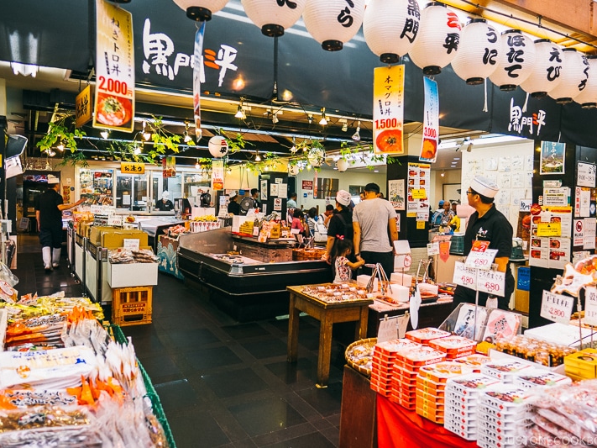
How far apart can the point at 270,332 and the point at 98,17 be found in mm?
4275

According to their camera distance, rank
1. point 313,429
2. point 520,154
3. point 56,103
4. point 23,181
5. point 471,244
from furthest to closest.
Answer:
point 23,181 → point 520,154 → point 56,103 → point 471,244 → point 313,429

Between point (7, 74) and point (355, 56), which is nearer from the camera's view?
point (355, 56)

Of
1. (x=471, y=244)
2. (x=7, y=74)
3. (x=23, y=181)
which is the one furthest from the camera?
(x=23, y=181)

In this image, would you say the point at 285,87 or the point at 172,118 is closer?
the point at 285,87

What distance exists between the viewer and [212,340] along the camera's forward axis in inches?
212

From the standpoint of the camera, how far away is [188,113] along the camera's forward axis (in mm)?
8953

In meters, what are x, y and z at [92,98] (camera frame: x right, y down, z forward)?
(-2.17, -1.32, 4.43)

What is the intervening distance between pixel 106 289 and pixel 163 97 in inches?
149

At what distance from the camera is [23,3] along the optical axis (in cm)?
287

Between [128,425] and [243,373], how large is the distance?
3.17m

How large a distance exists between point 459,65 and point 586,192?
427cm

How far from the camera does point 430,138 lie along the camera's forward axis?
4337 mm

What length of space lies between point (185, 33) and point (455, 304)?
342cm

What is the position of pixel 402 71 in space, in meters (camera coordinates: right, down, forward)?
(0.97, -1.42, 3.81)

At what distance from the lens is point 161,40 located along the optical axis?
326cm

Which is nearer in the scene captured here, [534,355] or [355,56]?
[534,355]

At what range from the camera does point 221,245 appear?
8.17m

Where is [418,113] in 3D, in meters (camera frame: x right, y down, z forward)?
(1.35, -1.24, 4.59)

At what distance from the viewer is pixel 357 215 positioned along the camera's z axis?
5861mm

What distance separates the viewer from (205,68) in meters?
3.38

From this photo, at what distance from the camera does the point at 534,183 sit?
645cm

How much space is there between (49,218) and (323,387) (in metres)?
8.20
